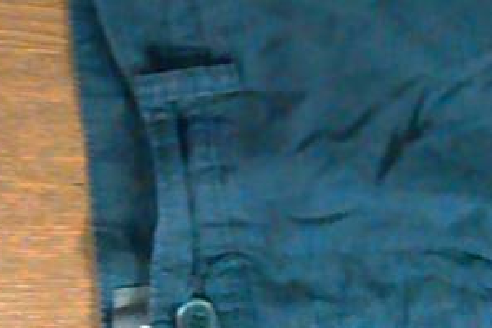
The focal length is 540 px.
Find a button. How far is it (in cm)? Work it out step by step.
Position in the image: (197, 315)
Edges: (176, 324), (217, 318)
Size in the image = sqrt((217 - 176)**2 + (324 - 318)**2) = 41 px
Physical size ~ 1.7 cm
Depth = focal length * physical size / size in the image = 540 * 1.7 / 41 = 22.4 cm
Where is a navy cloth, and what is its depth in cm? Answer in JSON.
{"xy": [421, 27], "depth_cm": 24.8}
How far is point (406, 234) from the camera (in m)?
0.23
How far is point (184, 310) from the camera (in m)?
0.22
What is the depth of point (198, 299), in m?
0.22
